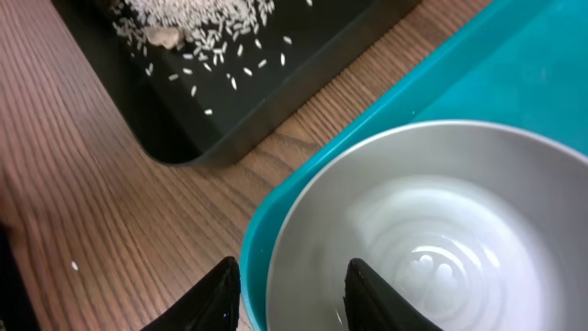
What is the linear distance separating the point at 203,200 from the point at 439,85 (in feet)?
0.472

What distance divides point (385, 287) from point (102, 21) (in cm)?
25.7

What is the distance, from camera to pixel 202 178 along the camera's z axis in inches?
7.05

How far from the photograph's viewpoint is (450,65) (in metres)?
0.150

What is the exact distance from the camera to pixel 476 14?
14.7cm

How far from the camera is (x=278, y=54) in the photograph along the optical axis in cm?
18.2

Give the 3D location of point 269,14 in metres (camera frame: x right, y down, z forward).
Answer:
(-0.014, -0.095, 0.188)

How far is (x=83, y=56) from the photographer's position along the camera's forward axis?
0.228m

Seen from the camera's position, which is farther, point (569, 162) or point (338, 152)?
point (338, 152)

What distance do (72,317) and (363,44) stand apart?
9.29 inches

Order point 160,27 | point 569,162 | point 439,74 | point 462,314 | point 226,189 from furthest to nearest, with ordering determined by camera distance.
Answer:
point 160,27 > point 226,189 > point 439,74 > point 462,314 > point 569,162

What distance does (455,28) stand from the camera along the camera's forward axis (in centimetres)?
16.1

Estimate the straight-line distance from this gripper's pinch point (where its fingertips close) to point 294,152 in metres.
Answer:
0.084

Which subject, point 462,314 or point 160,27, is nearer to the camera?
point 462,314

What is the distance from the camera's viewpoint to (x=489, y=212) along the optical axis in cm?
13.1

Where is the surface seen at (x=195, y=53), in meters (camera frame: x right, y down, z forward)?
(-0.064, -0.073, 0.196)

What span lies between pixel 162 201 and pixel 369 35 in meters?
0.154

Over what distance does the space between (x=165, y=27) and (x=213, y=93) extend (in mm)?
67

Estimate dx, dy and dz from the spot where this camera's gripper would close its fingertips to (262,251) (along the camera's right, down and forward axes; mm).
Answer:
(-14, 9, 53)

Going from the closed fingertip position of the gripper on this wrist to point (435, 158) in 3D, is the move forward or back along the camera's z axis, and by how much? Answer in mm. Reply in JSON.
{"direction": "forward", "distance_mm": 31}

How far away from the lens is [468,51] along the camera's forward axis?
151mm

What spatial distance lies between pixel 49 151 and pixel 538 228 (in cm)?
29.7

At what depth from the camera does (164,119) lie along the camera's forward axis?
188 mm

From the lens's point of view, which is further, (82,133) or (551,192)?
(82,133)

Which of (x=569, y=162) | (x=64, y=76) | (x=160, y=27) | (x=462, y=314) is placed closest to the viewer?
(x=569, y=162)

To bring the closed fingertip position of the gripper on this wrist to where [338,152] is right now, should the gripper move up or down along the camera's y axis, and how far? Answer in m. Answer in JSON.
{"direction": "up", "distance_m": 0.041}

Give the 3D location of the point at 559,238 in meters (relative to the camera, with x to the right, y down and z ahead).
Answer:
(0.106, 0.029, 0.117)
